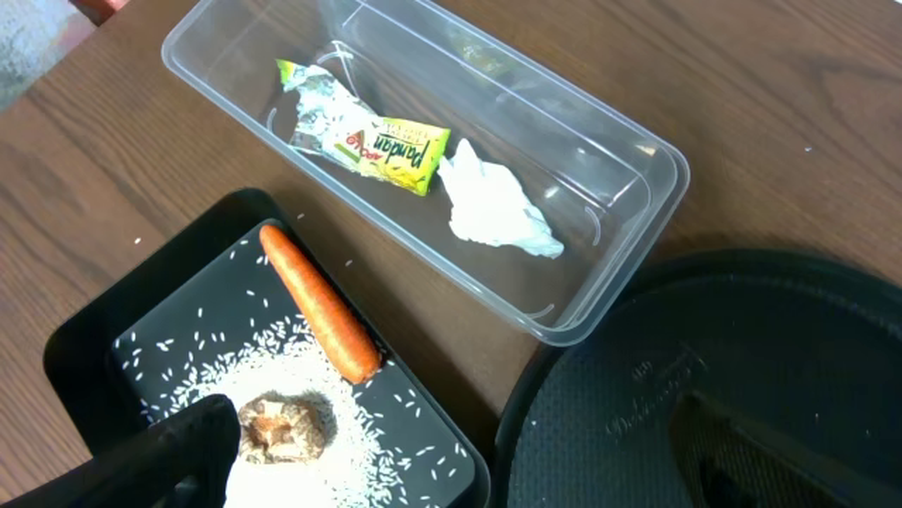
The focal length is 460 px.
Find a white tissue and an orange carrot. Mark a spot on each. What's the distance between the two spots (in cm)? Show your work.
White tissue: at (493, 212), depth ≈ 31.3 cm
Orange carrot: at (322, 299), depth ≈ 31.5 cm
Offset in the image plane ≈ 13.2 cm
Depth offset = 31.5 - 31.3 = 0.2 cm
Total distance = √(offset in the image plane² + depth offset²) = √(13.2² + 0.2²) = 13.2 cm
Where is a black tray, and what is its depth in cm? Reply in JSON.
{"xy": [85, 346], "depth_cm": 32.5}
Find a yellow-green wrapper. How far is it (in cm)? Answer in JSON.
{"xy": [379, 146], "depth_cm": 34.5}
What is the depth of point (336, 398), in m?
0.32
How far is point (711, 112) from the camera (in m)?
0.36
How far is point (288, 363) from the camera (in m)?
0.32
